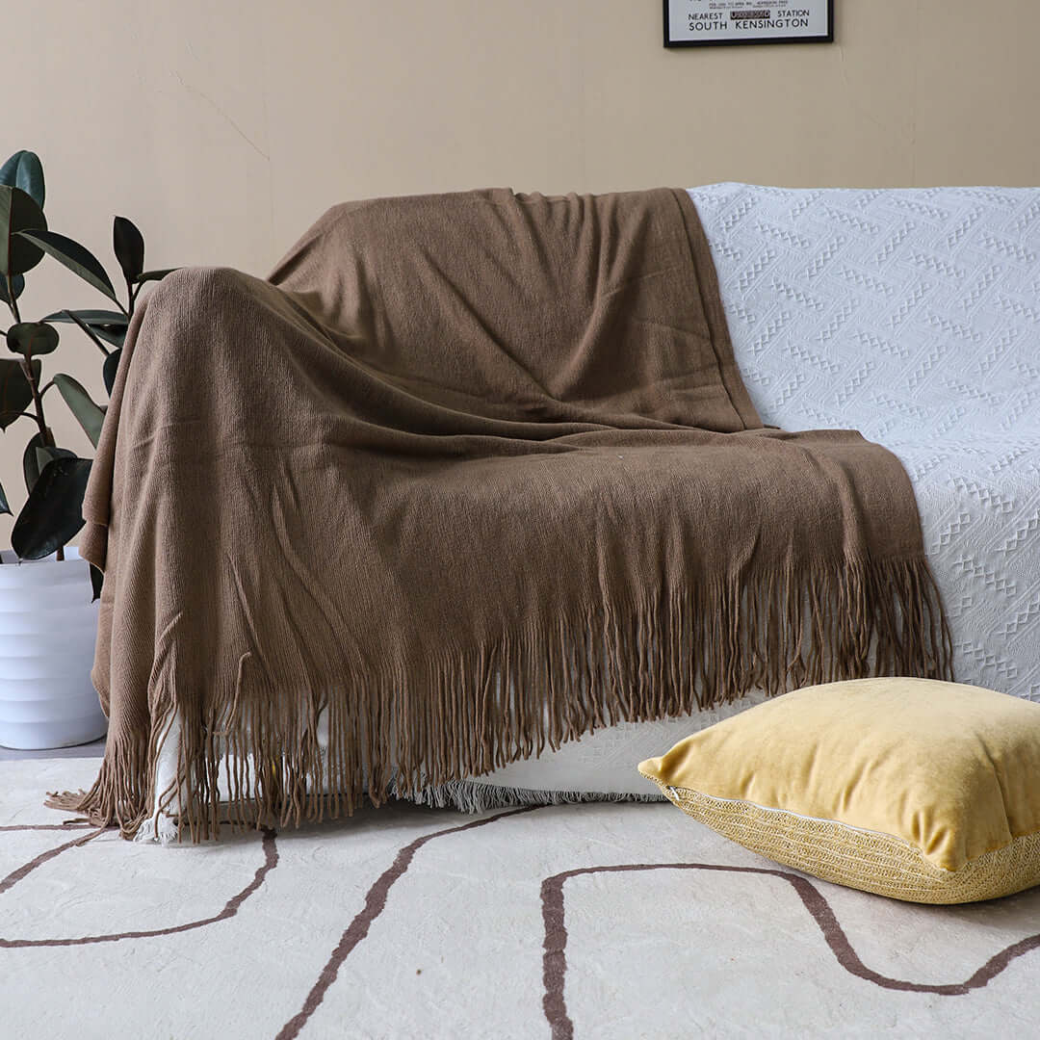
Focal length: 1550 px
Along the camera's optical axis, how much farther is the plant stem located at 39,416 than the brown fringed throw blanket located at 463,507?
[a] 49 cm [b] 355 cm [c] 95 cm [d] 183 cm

a

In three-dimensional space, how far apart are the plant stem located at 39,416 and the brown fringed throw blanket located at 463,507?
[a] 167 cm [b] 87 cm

b

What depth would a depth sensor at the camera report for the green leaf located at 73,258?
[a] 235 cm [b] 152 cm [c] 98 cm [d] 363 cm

a

